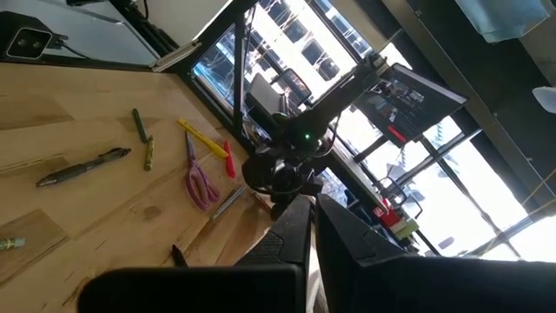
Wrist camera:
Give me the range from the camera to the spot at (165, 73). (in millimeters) 692 millimeters.
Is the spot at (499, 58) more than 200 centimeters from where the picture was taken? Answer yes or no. Yes.
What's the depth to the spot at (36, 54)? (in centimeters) 35.1 centimeters.
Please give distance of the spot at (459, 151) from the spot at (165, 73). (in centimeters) 345.4 centimeters.
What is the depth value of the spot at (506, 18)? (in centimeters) 221.0 centimeters.
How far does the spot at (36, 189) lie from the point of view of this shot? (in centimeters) 26.4 centimeters.
